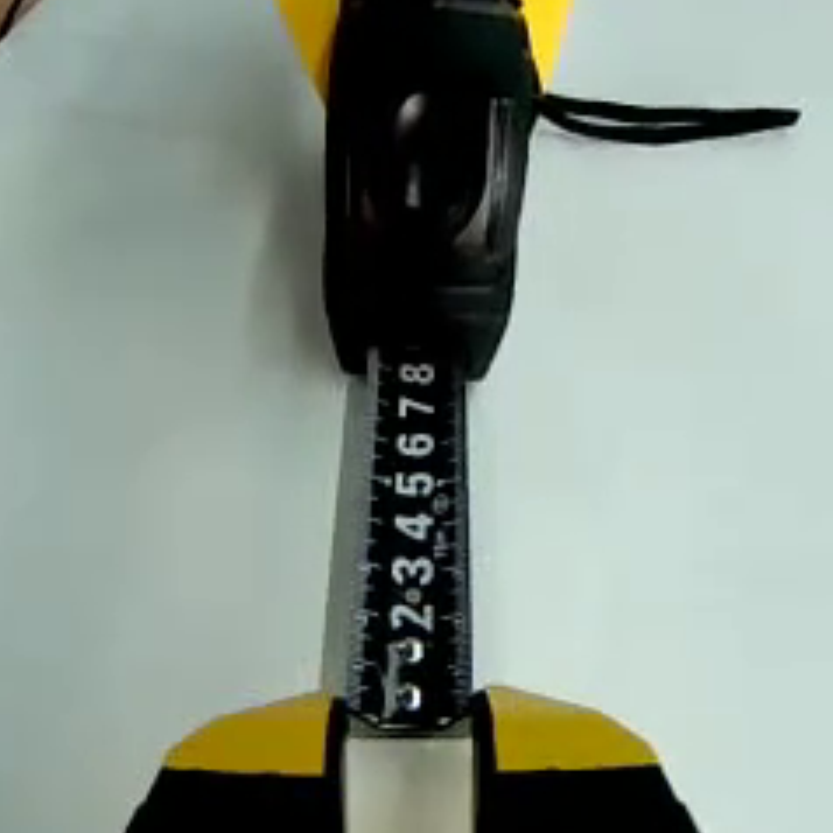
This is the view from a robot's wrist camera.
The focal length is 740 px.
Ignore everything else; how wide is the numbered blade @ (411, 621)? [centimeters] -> 2.1 cm
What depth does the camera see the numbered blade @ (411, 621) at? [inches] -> 5.3 in
